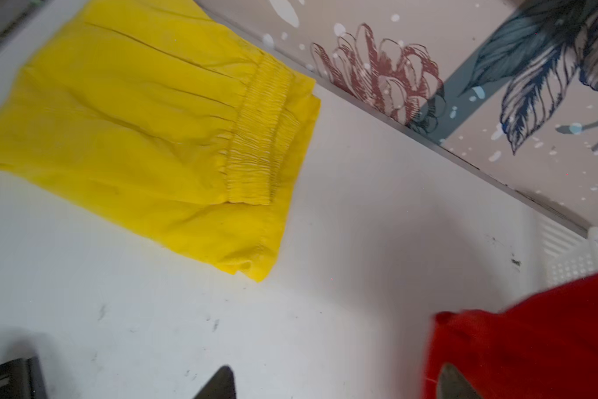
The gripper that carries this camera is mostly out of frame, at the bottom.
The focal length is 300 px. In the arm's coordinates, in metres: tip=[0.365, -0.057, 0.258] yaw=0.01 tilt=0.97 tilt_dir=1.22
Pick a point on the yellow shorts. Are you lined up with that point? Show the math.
Yellow shorts: at (133, 134)
Where the gripper would land, going straight down: (218, 361)
Error right in the image ≈ -0.111 m
Error up in the image ≈ 0.188 m
Image right, in the arm's axes = (cos(yaw), sin(yaw)) = (cos(0.01), sin(0.01)) = (1.000, 0.010)
Image up, in the arm's axes = (-sin(yaw), cos(yaw)) = (-0.010, 1.000)
Move = error right × image right + error up × image up = -0.111 × (1.000, 0.010) + 0.188 × (-0.010, 1.000) = (-0.113, 0.187) m
Goal = tip + move = (0.365, -0.057) + (-0.113, 0.187) = (0.252, 0.130) m
Distance to move = √((-0.113)² + 0.187²) = 0.218 m
Lined up (within 0.02 m)? 0.218 ≥ 0.02, so no
